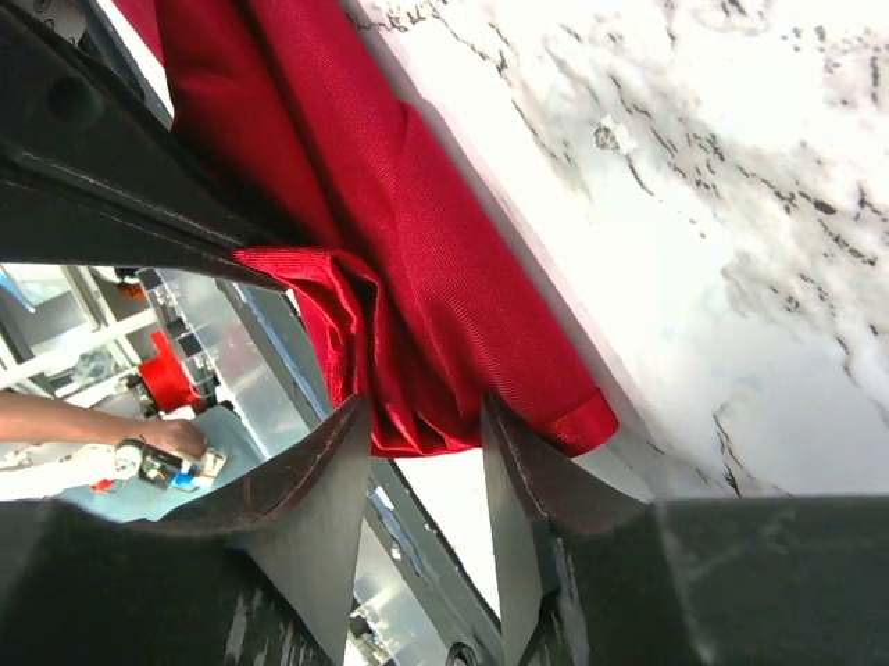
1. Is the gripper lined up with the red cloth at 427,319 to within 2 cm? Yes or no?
No
